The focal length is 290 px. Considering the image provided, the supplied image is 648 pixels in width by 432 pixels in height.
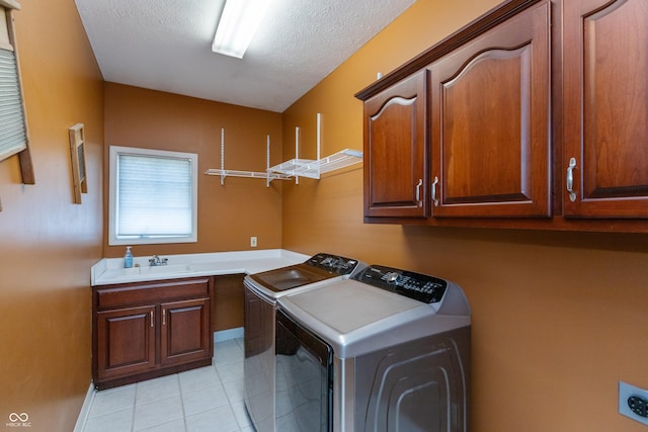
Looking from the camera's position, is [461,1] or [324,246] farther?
[324,246]

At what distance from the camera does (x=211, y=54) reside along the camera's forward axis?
2.27 metres

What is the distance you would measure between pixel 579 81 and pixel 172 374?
10.4ft

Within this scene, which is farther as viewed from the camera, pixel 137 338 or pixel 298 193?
pixel 298 193

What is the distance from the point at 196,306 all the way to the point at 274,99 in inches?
87.0

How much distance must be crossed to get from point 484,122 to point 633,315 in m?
0.76

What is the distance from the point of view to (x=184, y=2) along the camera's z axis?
1.72 metres

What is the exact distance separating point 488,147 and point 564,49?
0.31 metres

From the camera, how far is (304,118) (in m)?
3.01

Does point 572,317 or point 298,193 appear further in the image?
point 298,193

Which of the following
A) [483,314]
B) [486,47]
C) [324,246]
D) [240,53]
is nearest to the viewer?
[486,47]

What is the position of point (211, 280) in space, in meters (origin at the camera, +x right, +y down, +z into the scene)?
(-1.02, 0.59, 2.66)

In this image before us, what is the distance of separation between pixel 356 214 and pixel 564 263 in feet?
4.25

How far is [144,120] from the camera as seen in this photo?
2.88 metres

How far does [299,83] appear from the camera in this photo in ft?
9.09

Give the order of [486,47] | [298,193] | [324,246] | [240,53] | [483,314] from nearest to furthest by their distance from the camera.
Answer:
[486,47], [483,314], [240,53], [324,246], [298,193]

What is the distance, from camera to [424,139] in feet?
4.07

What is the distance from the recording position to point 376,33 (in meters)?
2.02

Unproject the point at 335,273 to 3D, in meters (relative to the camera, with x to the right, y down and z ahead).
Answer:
(0.08, 0.38, 1.92)

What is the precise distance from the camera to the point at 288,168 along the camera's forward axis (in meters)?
2.75

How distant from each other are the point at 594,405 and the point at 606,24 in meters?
1.17

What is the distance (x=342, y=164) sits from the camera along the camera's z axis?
89.6 inches

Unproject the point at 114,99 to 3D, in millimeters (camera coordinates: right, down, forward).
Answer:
(-1973, -1099, 2764)
